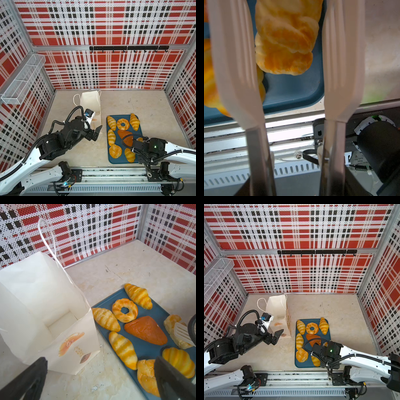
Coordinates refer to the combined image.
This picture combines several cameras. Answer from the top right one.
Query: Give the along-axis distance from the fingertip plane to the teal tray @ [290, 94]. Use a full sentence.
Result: Counting only the direction the gripper points, the teal tray @ [290, 94] is ahead of the jaw tips by 83 mm.
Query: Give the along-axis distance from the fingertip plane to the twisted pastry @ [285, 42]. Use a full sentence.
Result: Counting only the direction the gripper points, the twisted pastry @ [285, 42] is ahead of the jaw tips by 40 mm.
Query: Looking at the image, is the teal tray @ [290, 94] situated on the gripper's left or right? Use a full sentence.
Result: To reach the teal tray @ [290, 94], the hand has to go left.
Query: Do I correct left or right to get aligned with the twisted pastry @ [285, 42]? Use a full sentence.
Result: From the hand's current position, the twisted pastry @ [285, 42] is to the left.
